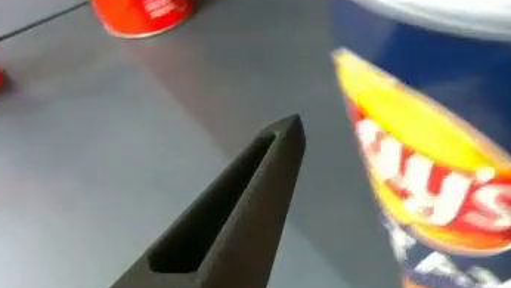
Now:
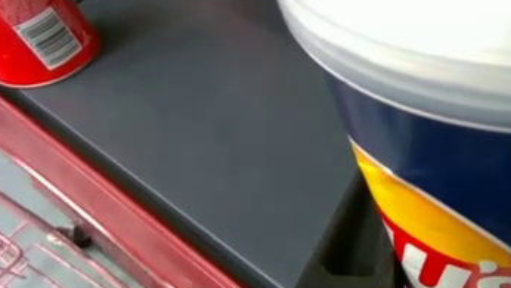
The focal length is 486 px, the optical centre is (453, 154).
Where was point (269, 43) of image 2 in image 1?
[160, 102]
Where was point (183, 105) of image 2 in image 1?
[42, 167]
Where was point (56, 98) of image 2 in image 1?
out of view
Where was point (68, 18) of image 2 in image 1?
out of view
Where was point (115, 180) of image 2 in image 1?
out of view
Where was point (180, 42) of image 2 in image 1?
[76, 92]
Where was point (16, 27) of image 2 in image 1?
out of view
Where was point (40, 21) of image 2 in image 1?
out of view
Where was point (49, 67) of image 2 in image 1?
out of view
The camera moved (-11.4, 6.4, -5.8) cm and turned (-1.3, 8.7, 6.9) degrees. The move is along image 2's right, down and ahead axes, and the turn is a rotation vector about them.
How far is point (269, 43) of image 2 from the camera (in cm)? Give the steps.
In image 1: (160, 102)
Lens distortion: small
Corrected for the turn = (160, 102) rotated by (1.3, -8.7, -6.9) degrees = (42, 129)
Disparity in x = 42 − 269 = -227 px
Pixels from centre = 42 − 453 = -411 px
Depth = (focal length × move right − pixels from centre × move ahead) ÷ disparity = (486 × (-11.4) − (-411) × (-5.8)) ÷ (-227) = (-5540.4 − 2383.8) ÷ (-227) = -7924.2 ÷ (-227) = 34.9 cm
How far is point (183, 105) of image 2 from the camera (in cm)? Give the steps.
In image 1: (42, 167)
Lens distortion: small
Corrected for the turn = (42, 167) rotated by (1.3, -8.7, -6.9) degrees = (-99, 219)
Disparity in x = -99 − 183 = -282 px
Pixels from centre = -99 − 453 = -552 px
Depth = (focal length × move right − pixels from centre × move ahead) ÷ disparity = (486 × (-11.4) − (-552) × (-5.8)) ÷ (-282) = (-5540.4 − 3201.6) ÷ (-282) = -8742 ÷ (-282) = 31.0 cm
